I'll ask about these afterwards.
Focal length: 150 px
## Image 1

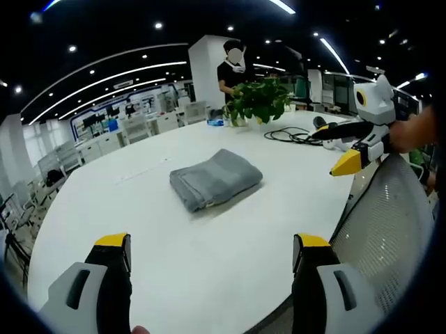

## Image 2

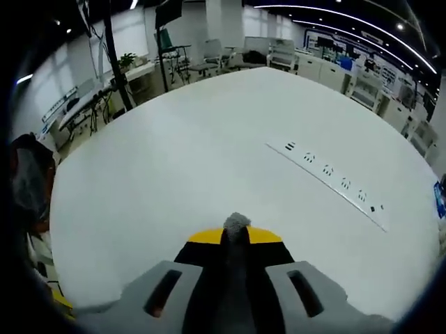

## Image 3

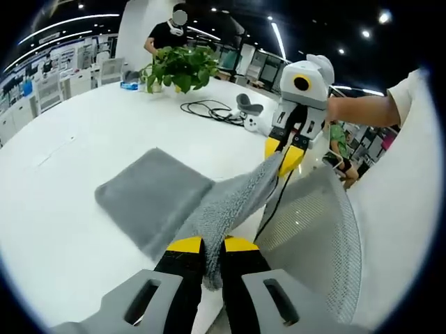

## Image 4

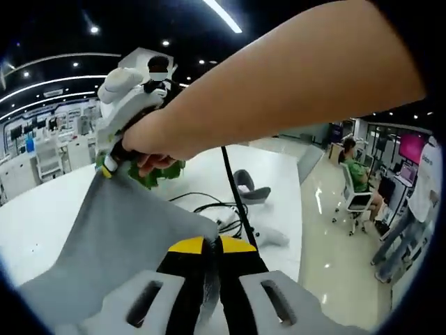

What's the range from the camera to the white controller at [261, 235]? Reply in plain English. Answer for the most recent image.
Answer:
About 34 centimeters from the camera.
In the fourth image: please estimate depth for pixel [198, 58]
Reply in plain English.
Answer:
About 327 centimeters from the camera.
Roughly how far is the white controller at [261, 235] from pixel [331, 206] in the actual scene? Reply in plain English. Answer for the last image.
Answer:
About 247 centimeters.
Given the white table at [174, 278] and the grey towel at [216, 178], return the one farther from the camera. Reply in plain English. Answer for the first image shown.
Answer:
That's the grey towel.
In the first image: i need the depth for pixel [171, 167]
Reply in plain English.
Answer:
Around 52 centimeters.
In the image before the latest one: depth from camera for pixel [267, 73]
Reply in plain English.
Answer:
Maybe 485 centimeters.
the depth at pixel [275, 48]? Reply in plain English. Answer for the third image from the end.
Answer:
Estimated at 192 centimeters.
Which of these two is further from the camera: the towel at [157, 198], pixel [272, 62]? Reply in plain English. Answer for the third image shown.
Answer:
Pixel [272, 62], it's more distant.
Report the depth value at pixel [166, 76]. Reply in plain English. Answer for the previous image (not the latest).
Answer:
Close to 54 centimeters.
